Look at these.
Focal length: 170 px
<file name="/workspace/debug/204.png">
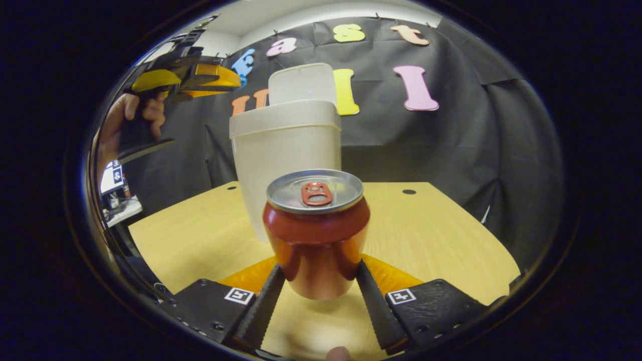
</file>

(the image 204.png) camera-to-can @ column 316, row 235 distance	7.5 centimetres.
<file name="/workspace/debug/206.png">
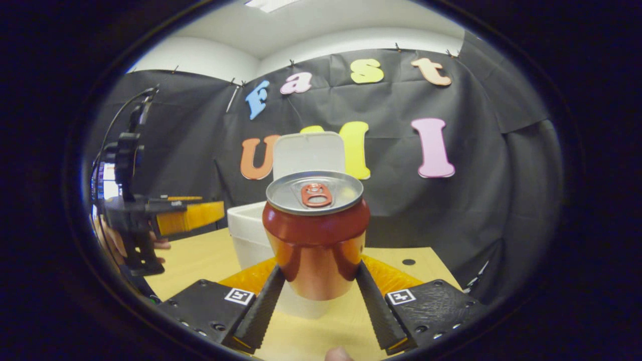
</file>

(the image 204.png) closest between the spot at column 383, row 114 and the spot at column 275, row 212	The spot at column 275, row 212.
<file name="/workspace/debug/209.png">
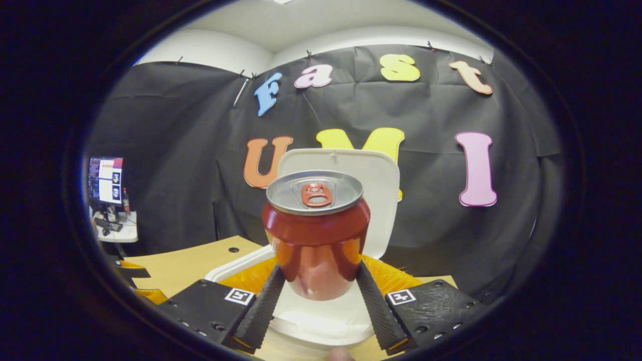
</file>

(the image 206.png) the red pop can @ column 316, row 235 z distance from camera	7.4 centimetres.
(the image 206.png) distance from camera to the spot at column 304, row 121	79.1 centimetres.
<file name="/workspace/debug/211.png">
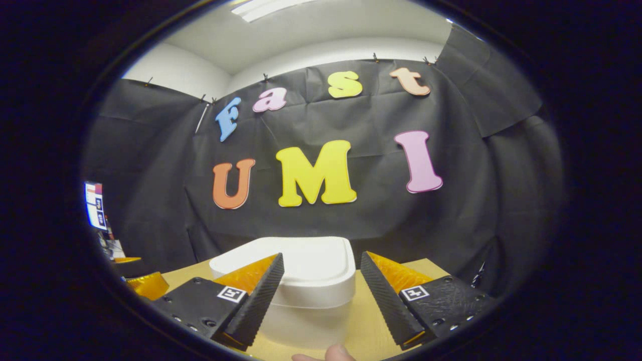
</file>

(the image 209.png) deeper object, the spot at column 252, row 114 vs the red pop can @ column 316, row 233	The spot at column 252, row 114.
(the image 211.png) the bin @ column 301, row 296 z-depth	12.8 centimetres.
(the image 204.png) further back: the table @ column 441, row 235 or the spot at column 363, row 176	The spot at column 363, row 176.
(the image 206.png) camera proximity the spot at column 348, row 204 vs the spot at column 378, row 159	The spot at column 348, row 204.
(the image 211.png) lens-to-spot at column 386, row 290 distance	7.6 centimetres.
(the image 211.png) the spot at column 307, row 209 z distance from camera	69.0 centimetres.
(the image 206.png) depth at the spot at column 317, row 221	7.5 centimetres.
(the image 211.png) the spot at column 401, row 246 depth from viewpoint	57.0 centimetres.
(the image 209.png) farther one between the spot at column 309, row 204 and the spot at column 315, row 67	The spot at column 315, row 67.
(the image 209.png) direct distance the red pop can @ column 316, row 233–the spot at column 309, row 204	1.6 centimetres.
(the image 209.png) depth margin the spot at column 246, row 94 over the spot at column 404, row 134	43.0 centimetres.
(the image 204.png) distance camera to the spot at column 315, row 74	33.3 centimetres.
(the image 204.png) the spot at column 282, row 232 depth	7.8 centimetres.
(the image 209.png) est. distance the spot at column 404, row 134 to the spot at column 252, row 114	88.7 centimetres.
